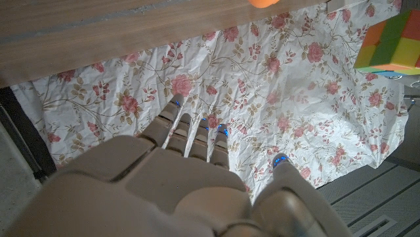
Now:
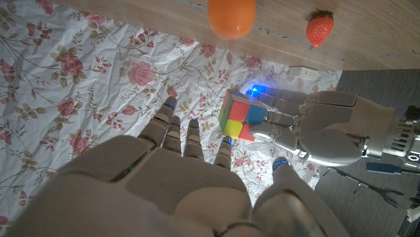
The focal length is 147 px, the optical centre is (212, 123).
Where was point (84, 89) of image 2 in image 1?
[145, 119]
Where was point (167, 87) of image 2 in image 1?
[206, 88]
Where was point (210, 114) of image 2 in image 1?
[254, 95]
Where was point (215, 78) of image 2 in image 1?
[247, 57]
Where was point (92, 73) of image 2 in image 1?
[145, 104]
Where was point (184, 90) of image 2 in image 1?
[221, 84]
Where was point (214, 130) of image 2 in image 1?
[262, 109]
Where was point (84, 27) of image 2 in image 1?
[128, 69]
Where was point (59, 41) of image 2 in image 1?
[115, 90]
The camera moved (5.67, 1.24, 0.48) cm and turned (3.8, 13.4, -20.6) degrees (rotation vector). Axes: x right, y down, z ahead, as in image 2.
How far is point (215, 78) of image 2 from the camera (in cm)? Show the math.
In image 1: (247, 57)
Lens distortion: small, but non-square pixels can throw off triangulation
Depth by eye ≈ 61.7 cm
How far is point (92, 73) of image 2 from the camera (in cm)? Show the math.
In image 1: (145, 104)
Lens distortion: small
With the camera's turn undone = (145, 104) rotated by (-3.8, -13.4, 20.6) degrees = (111, 80)
Parallax in x = 111 - 92 = 19 px
Pixels from centre = 111 - 212 = -101 px
Depth = (focal length · move right - pixels from centre · move ahead) / parallax = (147 · 5.67 - (-101) · 0.48) / 19 = (833.49 - (-48.48)) / 19 = 881.97 / 19 = 46.4 cm
